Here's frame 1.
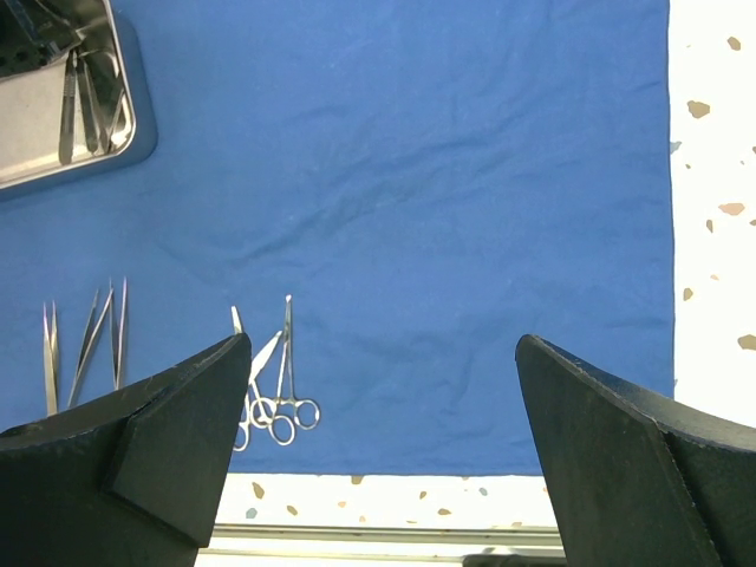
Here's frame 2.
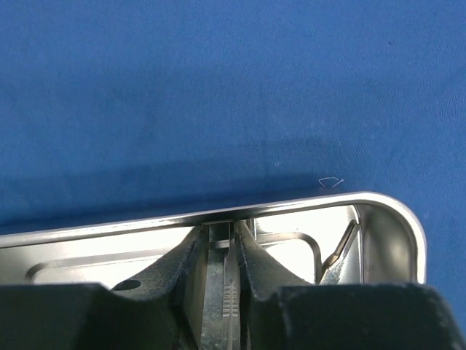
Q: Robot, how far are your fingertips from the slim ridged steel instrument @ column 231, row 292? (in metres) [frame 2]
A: about 0.045 meters
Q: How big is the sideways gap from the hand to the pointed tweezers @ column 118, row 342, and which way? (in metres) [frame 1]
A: 0.269 meters to the left
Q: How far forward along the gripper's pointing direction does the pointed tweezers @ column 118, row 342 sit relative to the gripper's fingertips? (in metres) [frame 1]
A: about 0.174 meters
